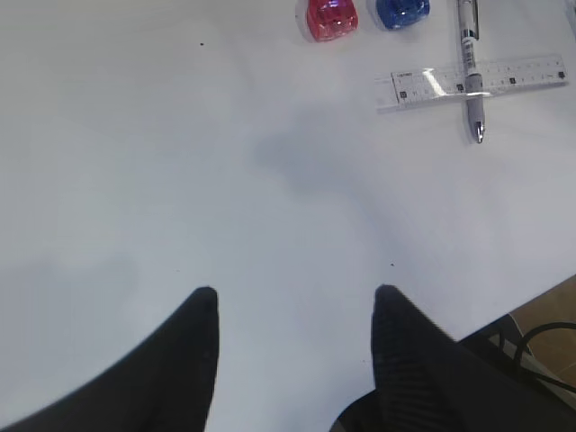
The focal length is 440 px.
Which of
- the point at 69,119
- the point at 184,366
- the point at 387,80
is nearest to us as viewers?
the point at 184,366

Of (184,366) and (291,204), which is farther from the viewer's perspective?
(291,204)

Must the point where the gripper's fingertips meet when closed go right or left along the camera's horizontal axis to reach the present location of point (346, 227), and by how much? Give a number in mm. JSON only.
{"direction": "right", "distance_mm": 41}

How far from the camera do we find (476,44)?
0.365 metres

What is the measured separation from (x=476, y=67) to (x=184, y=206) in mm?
257

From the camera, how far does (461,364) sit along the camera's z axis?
3.19 inches

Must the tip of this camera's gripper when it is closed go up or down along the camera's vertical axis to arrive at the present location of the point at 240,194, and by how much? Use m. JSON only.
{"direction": "up", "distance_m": 0.036}

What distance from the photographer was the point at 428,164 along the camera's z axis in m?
0.348

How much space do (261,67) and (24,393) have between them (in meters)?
0.284

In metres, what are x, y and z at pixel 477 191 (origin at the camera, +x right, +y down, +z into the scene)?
(0.147, -0.008, 0.347)

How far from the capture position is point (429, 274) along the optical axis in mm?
330

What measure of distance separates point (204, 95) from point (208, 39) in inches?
1.90

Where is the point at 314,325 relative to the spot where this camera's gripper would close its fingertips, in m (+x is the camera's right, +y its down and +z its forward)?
(0.016, 0.057, 0.195)

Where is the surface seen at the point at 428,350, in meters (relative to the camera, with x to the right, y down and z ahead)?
(0.027, 0.029, 0.086)

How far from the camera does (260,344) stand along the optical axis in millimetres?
310

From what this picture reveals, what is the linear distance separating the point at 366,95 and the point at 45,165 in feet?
0.811

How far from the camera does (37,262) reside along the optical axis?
308mm

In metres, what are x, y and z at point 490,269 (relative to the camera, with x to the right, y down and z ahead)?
(0.152, 0.051, 0.335)

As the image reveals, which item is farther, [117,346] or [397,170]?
[397,170]

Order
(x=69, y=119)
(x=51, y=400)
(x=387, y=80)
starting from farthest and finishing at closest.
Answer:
(x=387, y=80)
(x=69, y=119)
(x=51, y=400)

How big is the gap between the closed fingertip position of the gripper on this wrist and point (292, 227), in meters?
0.208

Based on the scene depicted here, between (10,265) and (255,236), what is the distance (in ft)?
0.552

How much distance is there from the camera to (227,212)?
32.6 cm

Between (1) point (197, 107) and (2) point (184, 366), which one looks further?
(1) point (197, 107)

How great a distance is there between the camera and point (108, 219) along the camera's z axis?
31.8 cm

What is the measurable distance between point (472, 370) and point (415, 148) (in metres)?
0.287

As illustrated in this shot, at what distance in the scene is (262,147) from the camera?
0.339 metres
